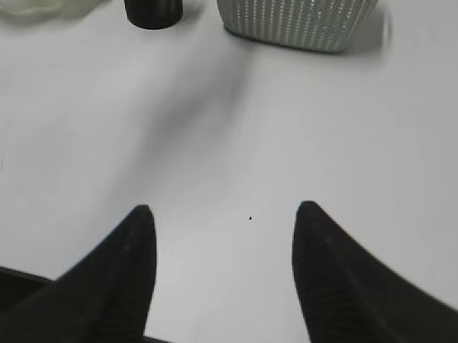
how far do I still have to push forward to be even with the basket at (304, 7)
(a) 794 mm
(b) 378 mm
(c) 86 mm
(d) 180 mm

(b)

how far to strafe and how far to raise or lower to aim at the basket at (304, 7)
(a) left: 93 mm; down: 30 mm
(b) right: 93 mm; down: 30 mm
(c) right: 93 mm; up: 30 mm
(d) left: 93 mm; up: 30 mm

(c)

